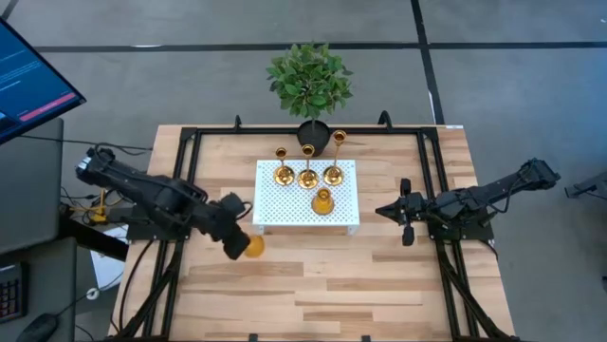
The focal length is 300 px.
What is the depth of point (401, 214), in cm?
84.7
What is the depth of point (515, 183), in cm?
80.8
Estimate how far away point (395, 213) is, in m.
0.85
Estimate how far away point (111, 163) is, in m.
0.65
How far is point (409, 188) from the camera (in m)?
0.87
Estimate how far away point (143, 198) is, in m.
0.59
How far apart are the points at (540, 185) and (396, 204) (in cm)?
39.3
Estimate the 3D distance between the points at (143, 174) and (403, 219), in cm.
65.9
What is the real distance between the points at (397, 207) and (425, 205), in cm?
7.5
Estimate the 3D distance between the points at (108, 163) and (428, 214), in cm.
78.7
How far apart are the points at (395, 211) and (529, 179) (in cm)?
36.2
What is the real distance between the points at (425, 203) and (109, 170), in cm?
77.8
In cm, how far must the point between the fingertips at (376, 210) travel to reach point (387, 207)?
3.4
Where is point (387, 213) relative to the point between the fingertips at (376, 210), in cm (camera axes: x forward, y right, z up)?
-2.3, 2.7, -0.5
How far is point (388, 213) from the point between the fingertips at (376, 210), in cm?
3.8
